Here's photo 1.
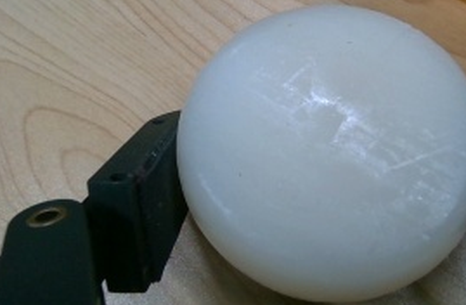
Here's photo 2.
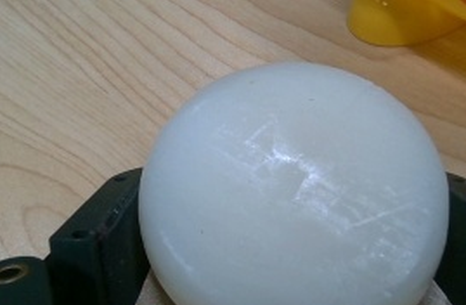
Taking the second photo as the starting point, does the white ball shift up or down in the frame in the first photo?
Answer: up
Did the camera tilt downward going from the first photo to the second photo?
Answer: no
